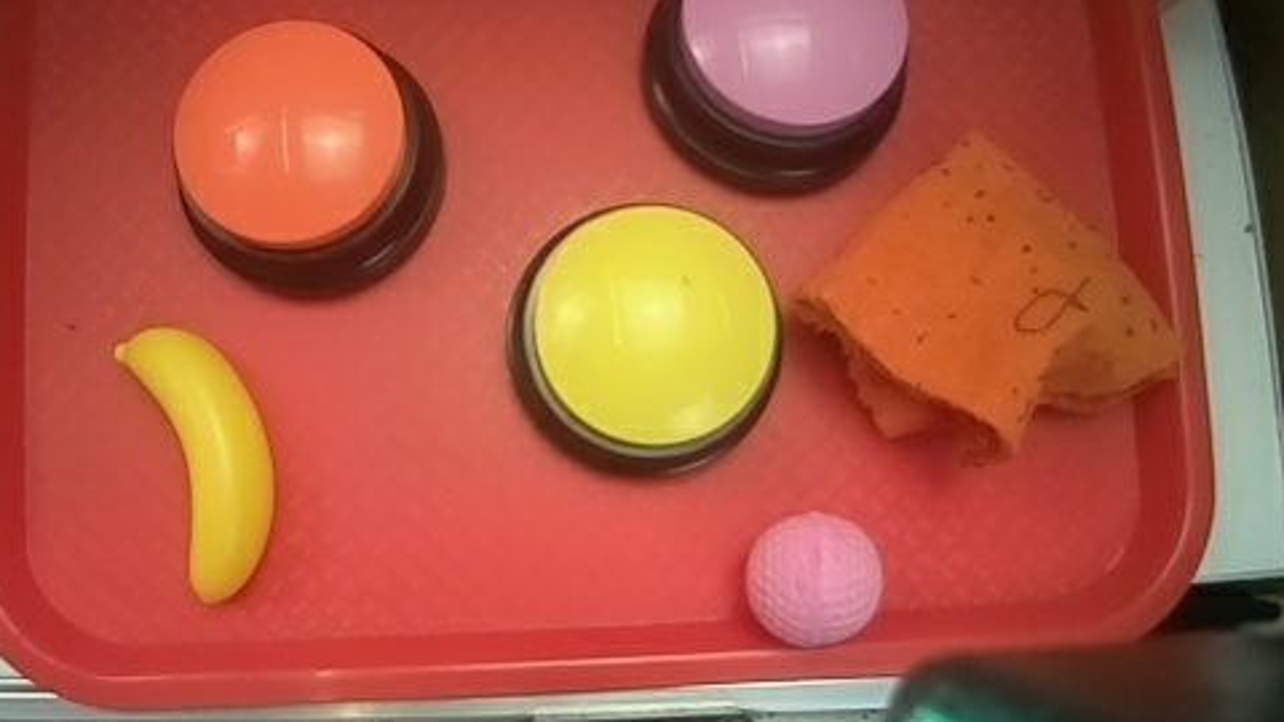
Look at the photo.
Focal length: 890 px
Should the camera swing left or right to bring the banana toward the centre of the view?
Left

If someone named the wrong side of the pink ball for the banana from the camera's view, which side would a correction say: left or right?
Left

